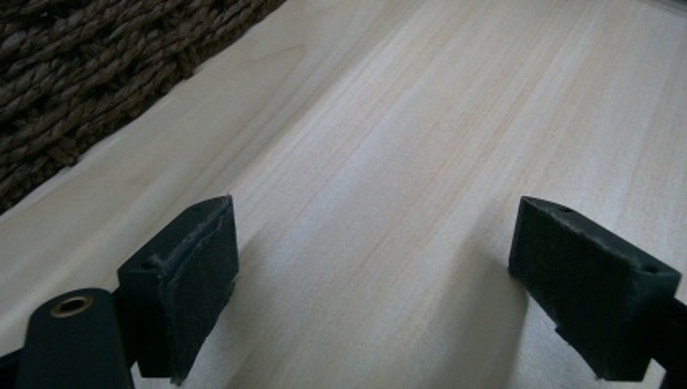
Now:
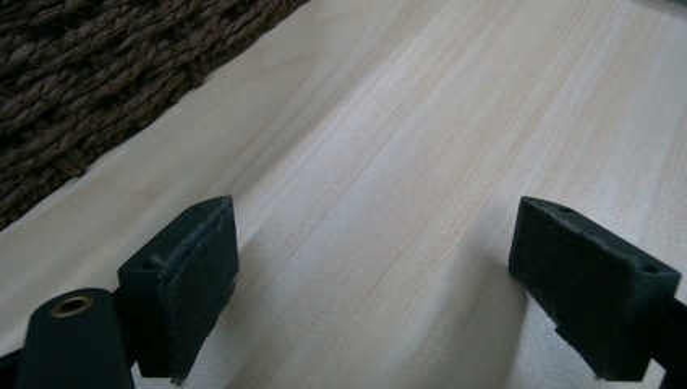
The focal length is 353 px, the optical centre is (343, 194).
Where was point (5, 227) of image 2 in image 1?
[1, 215]
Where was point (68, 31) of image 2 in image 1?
[59, 20]
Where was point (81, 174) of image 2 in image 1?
[74, 162]
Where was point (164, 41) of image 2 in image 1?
[154, 31]
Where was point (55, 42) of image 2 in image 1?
[46, 31]
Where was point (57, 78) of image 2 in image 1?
[48, 67]
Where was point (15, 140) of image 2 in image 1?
[8, 127]
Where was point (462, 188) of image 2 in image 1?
[447, 171]
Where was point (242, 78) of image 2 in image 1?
[232, 69]
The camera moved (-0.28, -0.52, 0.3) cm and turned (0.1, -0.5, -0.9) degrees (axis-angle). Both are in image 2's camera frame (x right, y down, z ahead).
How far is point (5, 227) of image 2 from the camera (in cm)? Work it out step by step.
Match in image 1: (1, 215)
Lens distortion: small
Corrected for the turn = (1, 215) rotated by (-0.1, 0.5, 0.9) degrees = (7, 210)
Shift in y = 210 - 227 = -17 px
Pixels from centre = 210 - 194 = 16 px
Depth = (focal length * move down - pixels from centre * move ahead) / shift = (353 * (-0.52) - 16 * 0.3) / (-17) = (-183.56 - 4.8) / (-17) = -188.36 / (-17) = 11.1 cm
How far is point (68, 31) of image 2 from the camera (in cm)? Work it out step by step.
Match in image 1: (59, 20)
Lens distortion: small
Corrected for the turn = (59, 20) rotated by (-0.1, 0.5, 0.9) degrees = (67, 18)
Shift in y = 18 - 31 = -13 px
Pixels from centre = 18 - 194 = -176 px
Depth = (focal length * move down - pixels from centre * move ahead) / shift = (353 * (-0.52) - (-176) * 0.3) / (-13) = (-183.56 - (-52.8)) / (-13) = -130.76 / (-13) = 10.1 cm
